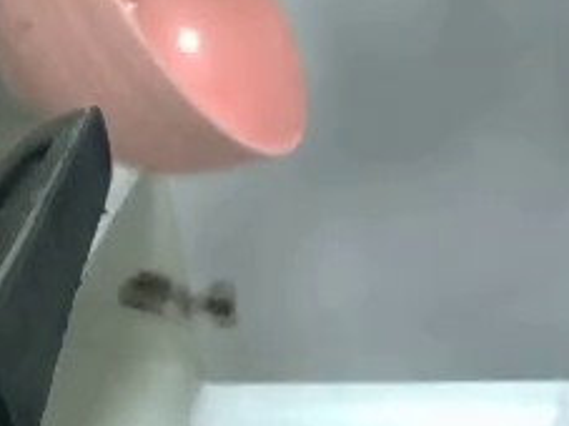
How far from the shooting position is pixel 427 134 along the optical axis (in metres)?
0.607

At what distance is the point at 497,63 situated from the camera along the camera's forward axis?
56.3 cm

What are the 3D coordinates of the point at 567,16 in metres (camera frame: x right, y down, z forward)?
(0.194, -0.135, 0.537)

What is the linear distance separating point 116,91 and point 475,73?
14.41 inches

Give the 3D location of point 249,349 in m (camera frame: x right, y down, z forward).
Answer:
(-0.031, 0.127, 0.778)

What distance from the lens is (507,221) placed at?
25.88 inches

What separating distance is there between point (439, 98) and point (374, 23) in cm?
7.8

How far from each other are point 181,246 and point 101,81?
0.446 metres

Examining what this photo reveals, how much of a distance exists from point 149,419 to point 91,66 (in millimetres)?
543

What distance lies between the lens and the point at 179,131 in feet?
0.886

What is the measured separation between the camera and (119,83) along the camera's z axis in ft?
0.858

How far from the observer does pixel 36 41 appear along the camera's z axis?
26.9 cm

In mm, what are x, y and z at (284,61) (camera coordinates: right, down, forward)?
(0, -68, 364)

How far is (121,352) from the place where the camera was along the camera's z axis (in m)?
0.803

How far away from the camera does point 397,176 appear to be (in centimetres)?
63.3

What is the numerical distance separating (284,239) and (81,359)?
0.835ft

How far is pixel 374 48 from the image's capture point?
56.3 centimetres

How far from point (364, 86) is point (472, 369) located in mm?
337
